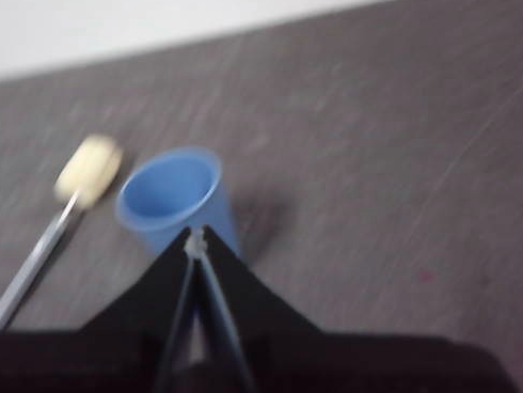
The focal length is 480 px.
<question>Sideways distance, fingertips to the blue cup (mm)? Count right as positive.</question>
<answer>-18</answer>
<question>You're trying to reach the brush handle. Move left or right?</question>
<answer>left</answer>
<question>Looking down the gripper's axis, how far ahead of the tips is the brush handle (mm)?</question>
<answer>265</answer>
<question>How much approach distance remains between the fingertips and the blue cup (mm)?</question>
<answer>251</answer>
